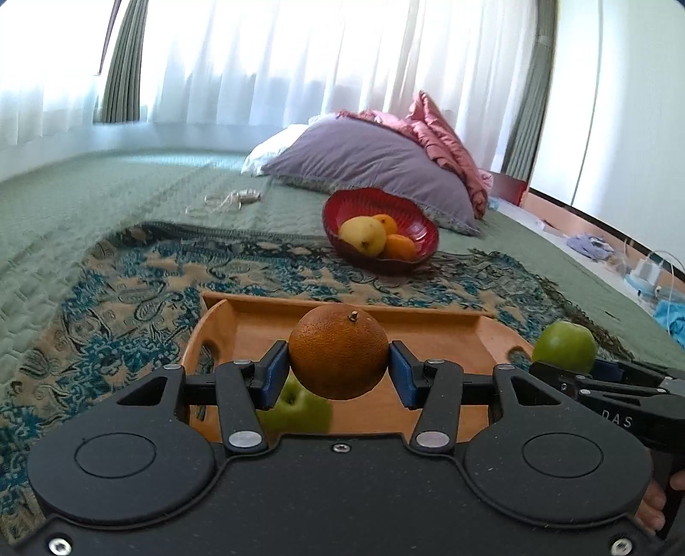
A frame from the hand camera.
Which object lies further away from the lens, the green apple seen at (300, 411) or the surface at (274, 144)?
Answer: the surface at (274, 144)
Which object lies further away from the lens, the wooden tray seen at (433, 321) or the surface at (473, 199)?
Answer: the surface at (473, 199)
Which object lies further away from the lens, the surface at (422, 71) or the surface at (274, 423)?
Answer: the surface at (422, 71)
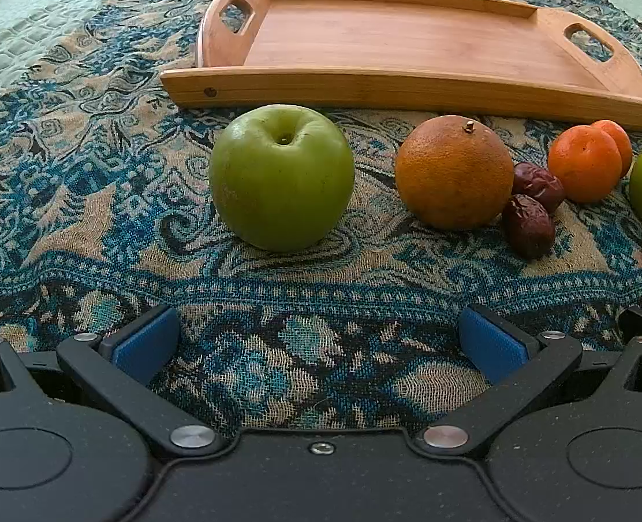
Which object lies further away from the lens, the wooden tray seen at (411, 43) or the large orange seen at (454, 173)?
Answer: the wooden tray
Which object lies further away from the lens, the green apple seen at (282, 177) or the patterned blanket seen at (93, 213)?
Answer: the patterned blanket
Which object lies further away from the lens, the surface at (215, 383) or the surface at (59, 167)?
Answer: the surface at (59, 167)
